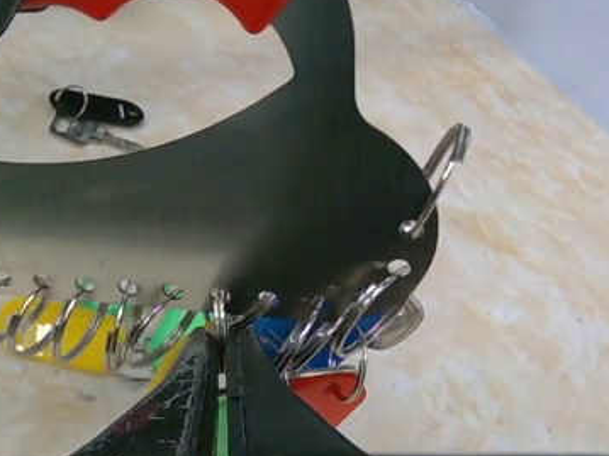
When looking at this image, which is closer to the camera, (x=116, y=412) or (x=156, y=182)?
(x=156, y=182)

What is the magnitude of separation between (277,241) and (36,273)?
2.26 inches

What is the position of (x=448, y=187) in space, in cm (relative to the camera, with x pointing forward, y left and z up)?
(42.9, -9.0, 2.5)

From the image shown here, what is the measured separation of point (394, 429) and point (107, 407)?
0.121m

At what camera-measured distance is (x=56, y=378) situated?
0.233m

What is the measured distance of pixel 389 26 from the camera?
0.561 m

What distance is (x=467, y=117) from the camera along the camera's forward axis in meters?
0.506

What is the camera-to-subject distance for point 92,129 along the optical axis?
1.072 feet

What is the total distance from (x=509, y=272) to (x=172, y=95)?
0.719 ft

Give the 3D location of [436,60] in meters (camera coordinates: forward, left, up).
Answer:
(0.551, -0.105, 0.135)

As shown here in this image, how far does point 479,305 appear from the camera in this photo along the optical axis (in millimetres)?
362

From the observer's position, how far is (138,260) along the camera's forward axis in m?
0.143

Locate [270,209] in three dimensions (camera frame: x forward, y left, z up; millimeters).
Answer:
(132, 7, 4)

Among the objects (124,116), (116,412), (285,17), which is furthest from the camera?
(124,116)

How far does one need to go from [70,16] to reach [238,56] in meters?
0.107

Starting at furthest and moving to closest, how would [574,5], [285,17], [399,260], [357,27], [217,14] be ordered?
[574,5] > [357,27] > [217,14] > [399,260] > [285,17]

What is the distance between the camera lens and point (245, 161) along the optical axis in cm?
12.8

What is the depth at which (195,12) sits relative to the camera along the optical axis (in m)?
0.448

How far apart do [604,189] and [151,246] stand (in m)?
0.456

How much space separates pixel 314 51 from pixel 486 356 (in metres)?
0.259

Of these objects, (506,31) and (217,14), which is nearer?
(217,14)

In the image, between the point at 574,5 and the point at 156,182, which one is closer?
the point at 156,182

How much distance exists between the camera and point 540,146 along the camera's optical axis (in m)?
0.521
